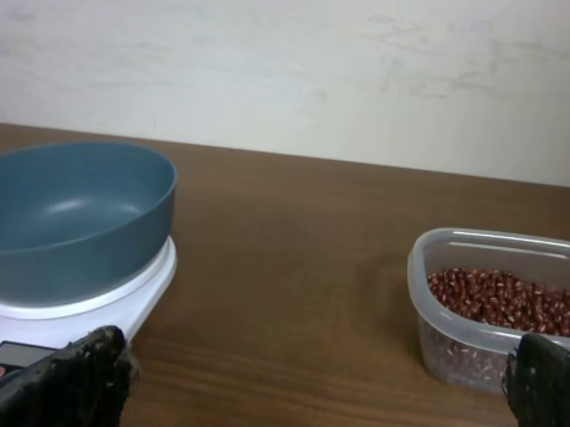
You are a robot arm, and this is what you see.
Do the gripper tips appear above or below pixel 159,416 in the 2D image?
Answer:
above
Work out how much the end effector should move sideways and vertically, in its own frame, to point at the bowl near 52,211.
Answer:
24.6 cm to the left, 8.5 cm down
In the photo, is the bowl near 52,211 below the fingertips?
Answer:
no
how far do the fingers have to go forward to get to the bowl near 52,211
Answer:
25.0 cm
